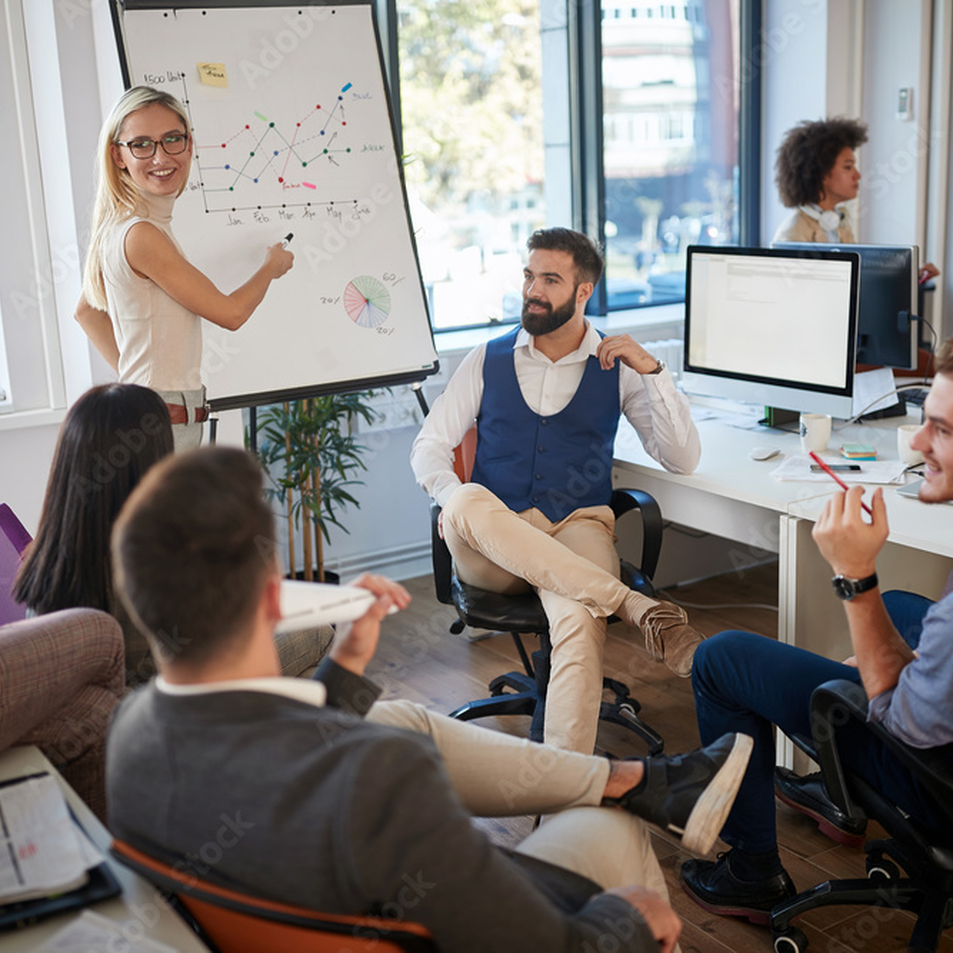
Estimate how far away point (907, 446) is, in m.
2.781
